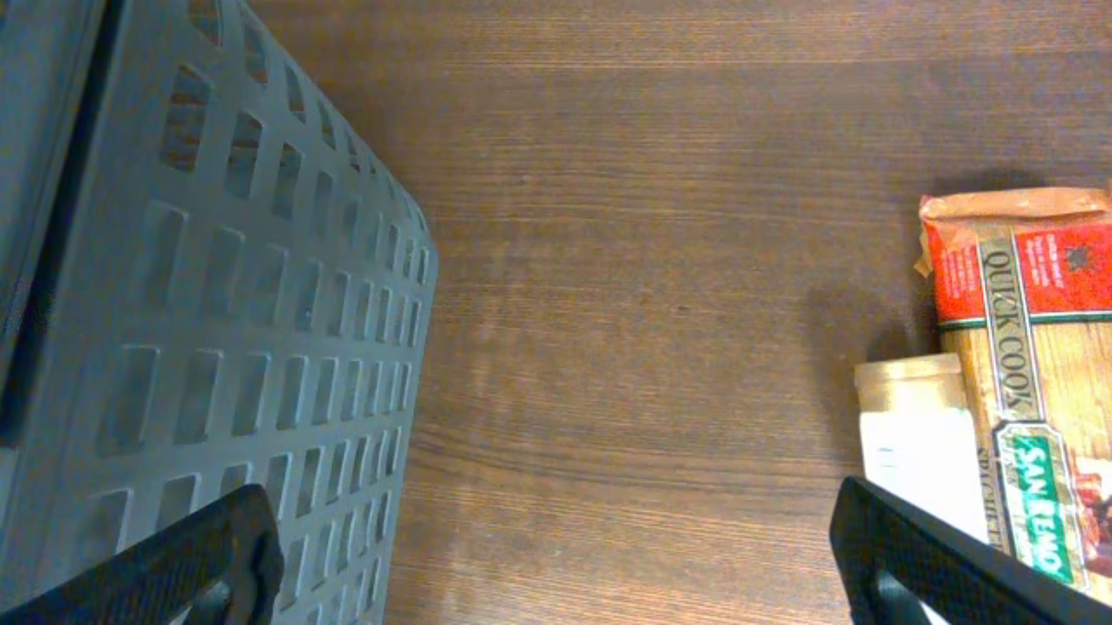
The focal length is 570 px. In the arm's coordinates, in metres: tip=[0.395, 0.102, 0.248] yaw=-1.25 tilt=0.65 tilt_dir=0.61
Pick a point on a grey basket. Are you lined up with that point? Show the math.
Grey basket: at (218, 356)
Where the gripper would land if it went straight down: (645, 435)
Gap right in the image ~ -0.115 m
Gap up in the image ~ 0.032 m
Image right, in the arm's axes = (cos(yaw), sin(yaw)) = (cos(-1.25), sin(-1.25)) = (0.315, -0.949)
Image up, in the arm's axes = (-sin(yaw), cos(yaw)) = (0.949, 0.315)
Move = gap right * image right + gap up * image up = -0.115 * (0.315, -0.949) + 0.032 * (0.949, 0.315) = (-0.006, 0.119) m
Target = tip + move = (0.395, 0.102) + (-0.006, 0.119) = (0.389, 0.221) m
Length of the move = sqrt((-0.006)**2 + 0.119**2) = 0.119 m
Lined up (within 0.02 m)? 0.119 >= 0.02, so no
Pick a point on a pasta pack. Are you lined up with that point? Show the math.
Pasta pack: at (1017, 242)
Where the gripper would land if it went straight down: (645, 435)
Gap right in the image ~ 0.193 m
Gap up in the image ~ 0.103 m
Image right, in the arm's axes = (cos(yaw), sin(yaw)) = (cos(-1.25), sin(-1.25)) = (0.315, -0.949)
Image up, in the arm's axes = (-sin(yaw), cos(yaw)) = (0.949, 0.315)
Move = gap right * image right + gap up * image up = 0.193 * (0.315, -0.949) + 0.103 * (0.949, 0.315) = (0.159, -0.151) m
Target = tip + move = (0.395, 0.102) + (0.159, -0.151) = (0.554, -0.049) m
Length of the move = sqrt(0.159**2 + (-0.151)**2) = 0.219 m
Lined up (within 0.02 m)? 0.219 >= 0.02, so no
